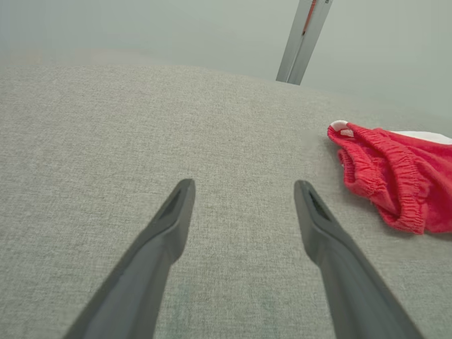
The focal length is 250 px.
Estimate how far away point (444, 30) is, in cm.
63.3
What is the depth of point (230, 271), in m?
0.159
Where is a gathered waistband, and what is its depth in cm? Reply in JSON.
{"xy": [393, 182], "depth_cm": 20.9}
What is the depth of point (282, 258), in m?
0.172
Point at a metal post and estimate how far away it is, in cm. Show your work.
Location: (302, 40)
Edges: (289, 35), (315, 44)
Apparent size = √((315 − 289)² + (44 − 35)²) = 28 px
Real size ≈ 7.6 cm
Distance from the camera = focal length × real size ÷ apparent size = 250 × 7.6 ÷ 28 = 67.9 cm
